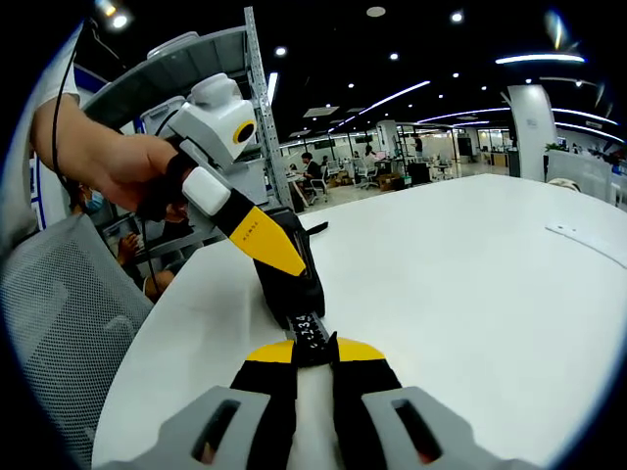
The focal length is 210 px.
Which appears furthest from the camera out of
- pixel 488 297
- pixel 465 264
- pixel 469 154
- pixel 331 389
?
pixel 469 154

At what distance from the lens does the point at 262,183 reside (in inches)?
43.55

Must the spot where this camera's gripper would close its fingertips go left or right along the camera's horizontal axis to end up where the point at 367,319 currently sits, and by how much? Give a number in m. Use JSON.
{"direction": "right", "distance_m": 0.035}

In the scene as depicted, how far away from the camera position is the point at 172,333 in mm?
162

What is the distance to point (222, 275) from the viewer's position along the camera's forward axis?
10.92 inches

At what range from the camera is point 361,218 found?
15.11 inches

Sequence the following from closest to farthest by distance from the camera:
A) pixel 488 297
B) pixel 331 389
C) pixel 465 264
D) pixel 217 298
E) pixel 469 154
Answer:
pixel 331 389, pixel 488 297, pixel 465 264, pixel 217 298, pixel 469 154

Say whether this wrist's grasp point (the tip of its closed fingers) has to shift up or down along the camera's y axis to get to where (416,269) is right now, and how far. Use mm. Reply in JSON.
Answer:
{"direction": "up", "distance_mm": 34}

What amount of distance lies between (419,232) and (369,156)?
17.075ft

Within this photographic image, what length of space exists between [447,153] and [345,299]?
628.5 cm

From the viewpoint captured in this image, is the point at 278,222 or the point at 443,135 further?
the point at 443,135

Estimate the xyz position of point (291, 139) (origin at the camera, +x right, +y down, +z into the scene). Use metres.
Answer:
(-0.674, -2.783, 5.120)

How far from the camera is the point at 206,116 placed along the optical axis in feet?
0.419

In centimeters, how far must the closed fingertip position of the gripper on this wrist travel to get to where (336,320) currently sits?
2.8

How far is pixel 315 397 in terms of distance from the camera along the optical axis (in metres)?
0.092

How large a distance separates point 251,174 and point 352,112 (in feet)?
16.968

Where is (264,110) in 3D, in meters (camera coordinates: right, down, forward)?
(-0.238, -0.602, 0.787)

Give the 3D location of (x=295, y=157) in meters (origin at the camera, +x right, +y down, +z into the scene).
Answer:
(-0.556, -2.259, 5.182)

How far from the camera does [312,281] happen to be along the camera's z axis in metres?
0.150

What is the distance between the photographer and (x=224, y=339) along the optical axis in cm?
15.1

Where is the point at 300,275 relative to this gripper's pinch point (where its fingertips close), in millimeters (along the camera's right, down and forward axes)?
(-15, -38, 20)

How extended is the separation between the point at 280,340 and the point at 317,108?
5629mm

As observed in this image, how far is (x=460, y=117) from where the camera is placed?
419.5cm

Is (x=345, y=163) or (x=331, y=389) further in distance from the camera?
(x=345, y=163)

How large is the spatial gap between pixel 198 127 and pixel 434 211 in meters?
0.381

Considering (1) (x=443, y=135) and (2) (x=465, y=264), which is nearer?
(2) (x=465, y=264)

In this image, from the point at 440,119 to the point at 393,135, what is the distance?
181.5cm
